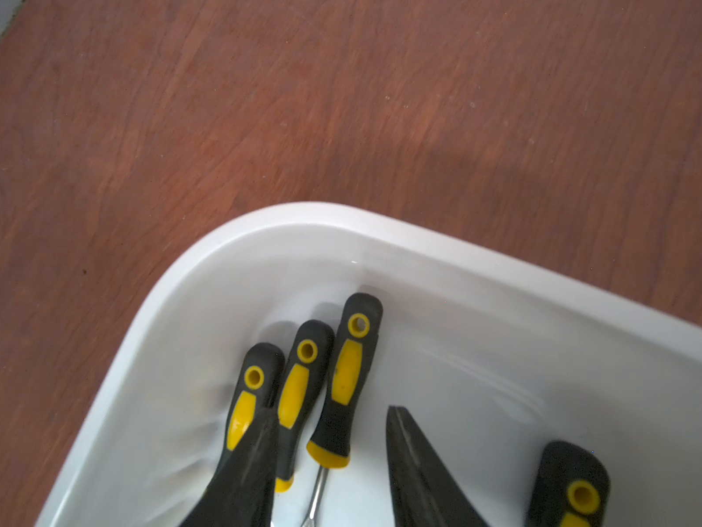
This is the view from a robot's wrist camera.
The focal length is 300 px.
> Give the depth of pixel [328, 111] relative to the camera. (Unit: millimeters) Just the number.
155
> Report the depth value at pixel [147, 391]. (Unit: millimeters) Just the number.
87
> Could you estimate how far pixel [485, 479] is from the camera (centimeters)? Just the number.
11.1
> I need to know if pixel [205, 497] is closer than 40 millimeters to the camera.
Nope
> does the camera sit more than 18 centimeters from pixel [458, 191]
Nope
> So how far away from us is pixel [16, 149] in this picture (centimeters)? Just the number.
18.2
